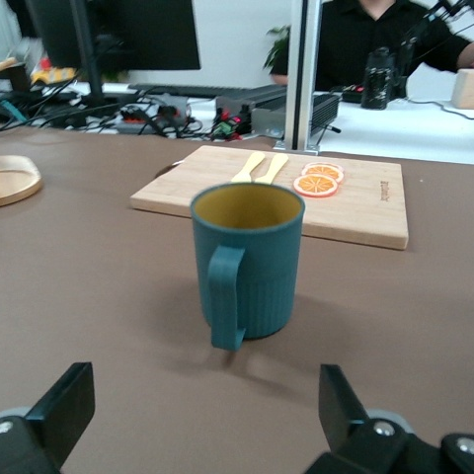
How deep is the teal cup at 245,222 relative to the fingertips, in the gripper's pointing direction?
0.156 m.
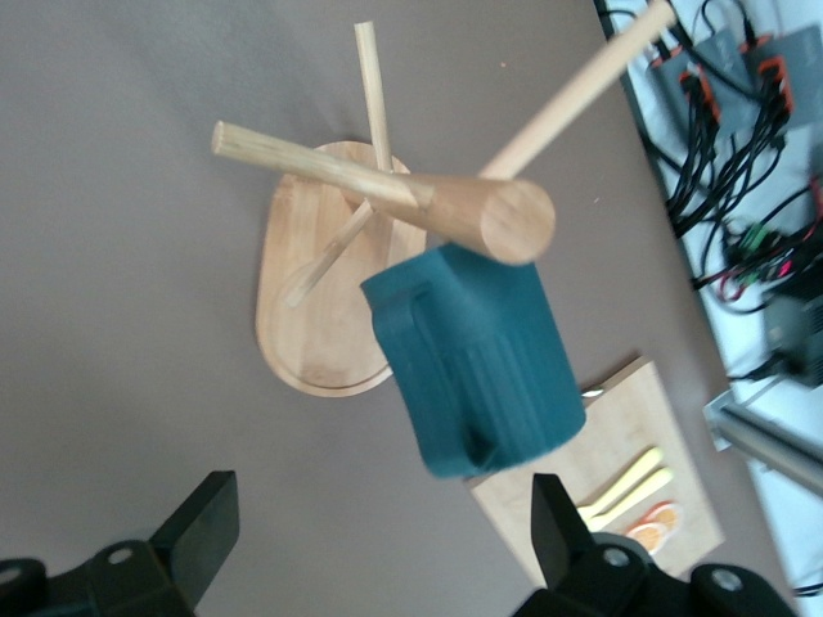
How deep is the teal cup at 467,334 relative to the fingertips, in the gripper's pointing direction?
0.039 m.
